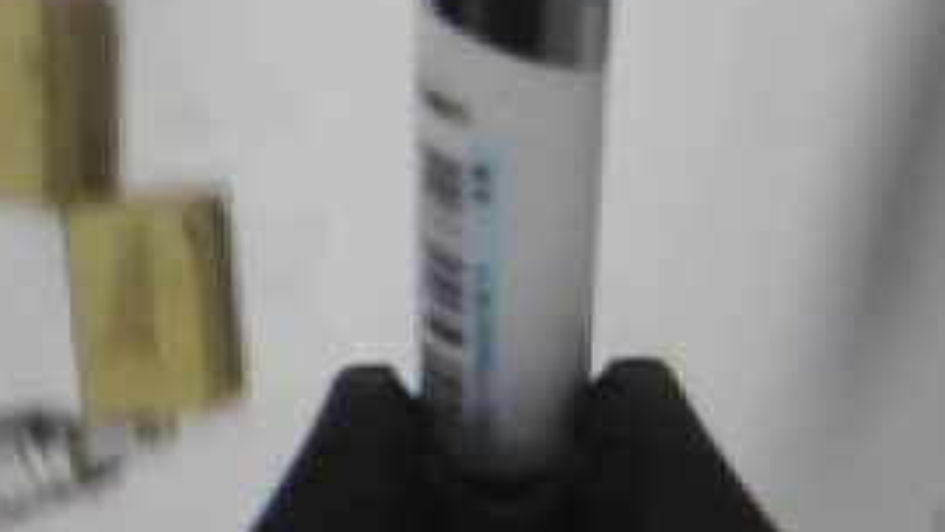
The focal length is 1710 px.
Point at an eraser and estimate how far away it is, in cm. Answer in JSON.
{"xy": [148, 257], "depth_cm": 25.3}
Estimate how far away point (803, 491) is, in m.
0.255
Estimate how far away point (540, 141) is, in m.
0.098
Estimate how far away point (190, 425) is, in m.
0.269
